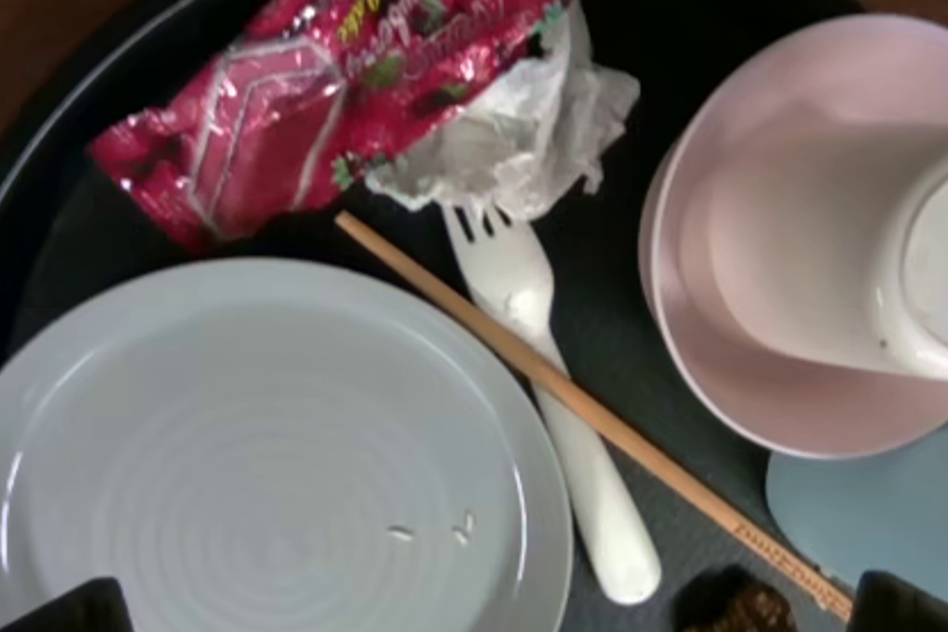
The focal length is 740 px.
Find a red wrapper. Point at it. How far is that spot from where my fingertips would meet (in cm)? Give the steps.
Where the fingertips would meet: pixel (490, 615), depth ≈ 9.5 cm
Red wrapper: pixel (338, 78), depth ≈ 20.3 cm
Ahead = object depth - fingertip depth = 20.3 - 9.5 = 10.8 cm
Right of the fingertips ≈ -4.3 cm
Down from the fingertips ≈ -10.9 cm
Total distance = sqrt(ahead^2 + right^2 + down^2) = sqrt(10.8^2 + (-4.3)^2 + (-10.9)^2) = 15.9 cm
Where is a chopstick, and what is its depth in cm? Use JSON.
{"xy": [677, 477], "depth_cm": 25.3}
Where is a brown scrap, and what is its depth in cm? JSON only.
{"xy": [739, 630], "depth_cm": 26.4}
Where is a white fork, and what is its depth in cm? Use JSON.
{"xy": [564, 430], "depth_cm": 24.1}
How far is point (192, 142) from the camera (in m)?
0.205
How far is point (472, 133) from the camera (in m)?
0.206
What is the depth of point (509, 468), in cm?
24.4
